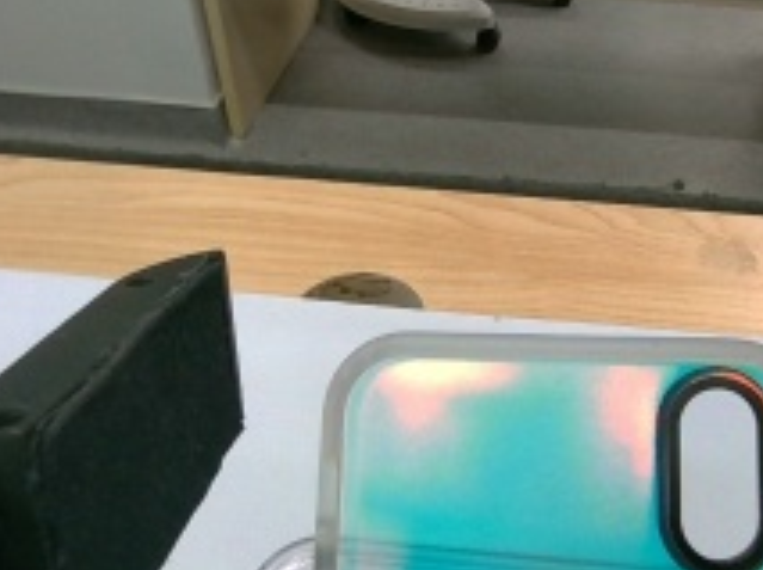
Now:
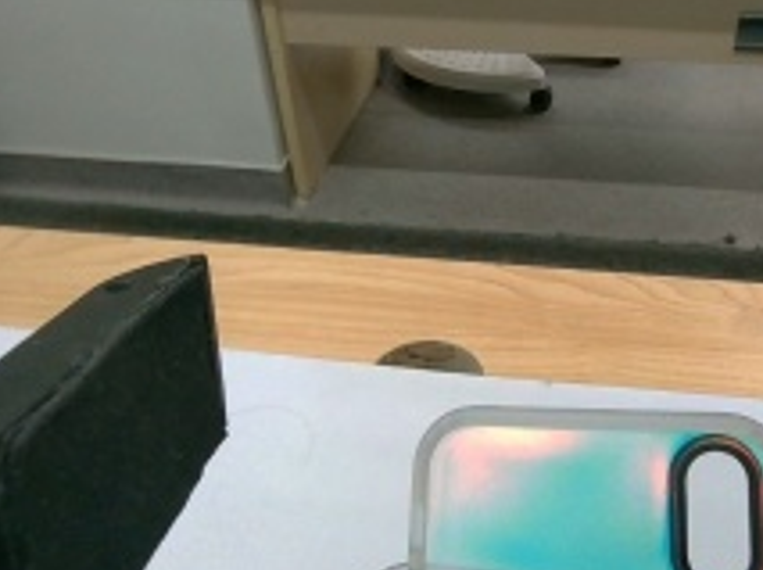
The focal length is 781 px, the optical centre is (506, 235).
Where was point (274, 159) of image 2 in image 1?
[206, 95]
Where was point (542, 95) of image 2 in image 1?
[490, 34]
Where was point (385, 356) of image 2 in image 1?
[312, 290]
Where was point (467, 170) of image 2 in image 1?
[411, 111]
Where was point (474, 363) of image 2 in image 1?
[413, 298]
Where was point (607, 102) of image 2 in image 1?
[556, 43]
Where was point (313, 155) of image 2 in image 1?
[248, 92]
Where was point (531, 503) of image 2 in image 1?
[479, 457]
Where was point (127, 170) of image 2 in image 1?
[45, 105]
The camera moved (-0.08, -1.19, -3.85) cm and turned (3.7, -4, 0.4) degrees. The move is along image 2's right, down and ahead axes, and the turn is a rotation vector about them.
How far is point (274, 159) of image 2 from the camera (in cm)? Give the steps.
Match in image 1: (206, 95)
Lens distortion: small
Corrected for the turn = (206, 95) rotated by (-3.7, 4, -0.4) degrees = (269, 151)
Disparity in y = 151 - 159 = -8 px, too small to triangulate
Estimated depth: about 151.4 cm
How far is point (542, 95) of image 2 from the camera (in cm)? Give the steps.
Match in image 1: (490, 34)
Lens distortion: small
Corrected for the turn = (490, 34) rotated by (-3.7, 4, -0.4) degrees = (543, 87)
Disparity in y = 87 - 95 = -8 px, too small to triangulate
Estimated depth: about 188.3 cm
